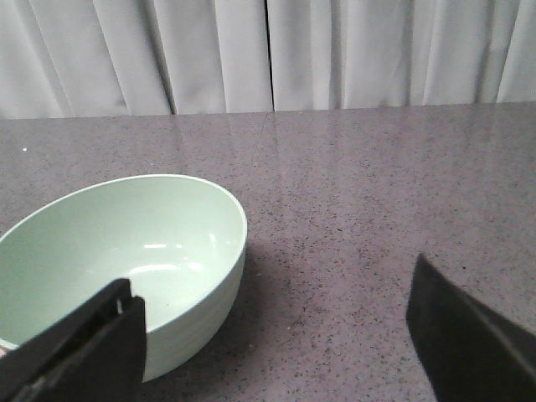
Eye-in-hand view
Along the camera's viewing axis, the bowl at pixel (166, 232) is 41.1 cm out.
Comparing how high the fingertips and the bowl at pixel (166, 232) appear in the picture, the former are lower.
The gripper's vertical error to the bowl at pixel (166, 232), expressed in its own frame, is 11.2 cm down.
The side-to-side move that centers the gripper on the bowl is 10.4 cm left.
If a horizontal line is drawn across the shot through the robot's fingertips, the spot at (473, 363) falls below it.
